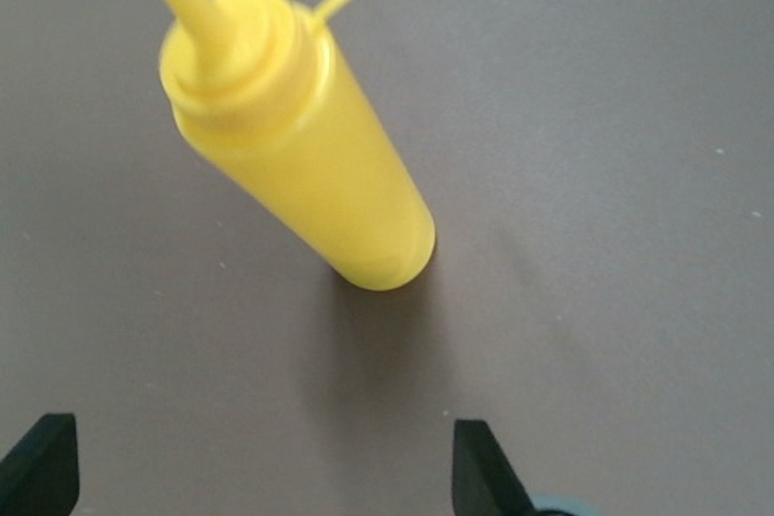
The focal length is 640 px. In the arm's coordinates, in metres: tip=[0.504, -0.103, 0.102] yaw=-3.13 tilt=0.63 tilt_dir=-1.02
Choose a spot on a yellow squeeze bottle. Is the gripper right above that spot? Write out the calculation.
Yellow squeeze bottle: pixel (295, 139)
Where the gripper would land: (377, 447)
Gap right in the picture ≈ 0.021 m (as if seen from straight overhead; perspective puts the point's pixel left of the landing spot)
Gap up in the picture ≈ 0.065 m
Picture right, in the arm's axes = (cos(yaw), sin(yaw)) = (cos(-3.13), sin(-3.13)) = (-1.000, -0.012)
Picture up, in the arm's axes = (-sin(yaw), cos(yaw)) = (0.012, -1.000)
Move = gap right * picture right + gap up * picture up = 0.021 * (-1.000, -0.012) + 0.065 * (0.012, -1.000) = (-0.020, -0.065) m
Target = tip + move = (0.504, -0.103) + (-0.020, -0.065) = (0.484, -0.168) m
Distance to move = sqrt((-0.020)^2 + (-0.065)^2) = 0.068 m
Lined up (within 0.02 m)? 0.068 >= 0.02, so no
